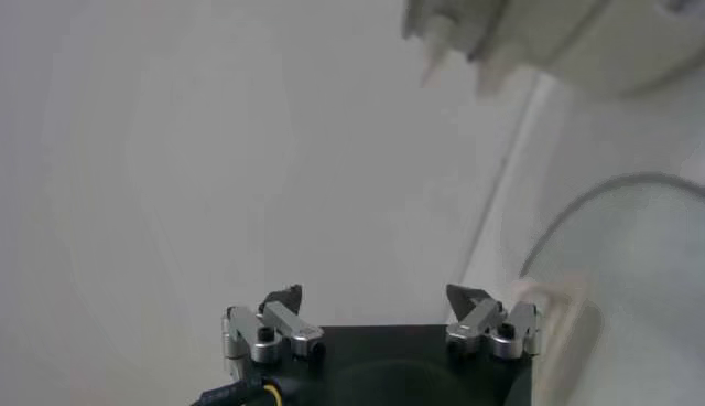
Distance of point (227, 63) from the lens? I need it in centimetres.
63.9 centimetres

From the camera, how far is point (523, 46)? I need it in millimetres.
282 millimetres

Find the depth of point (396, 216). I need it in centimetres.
64.6 centimetres

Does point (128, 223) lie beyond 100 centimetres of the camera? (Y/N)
N

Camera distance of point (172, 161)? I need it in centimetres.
66.3 centimetres

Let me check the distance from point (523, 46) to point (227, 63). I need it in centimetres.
52.3 centimetres

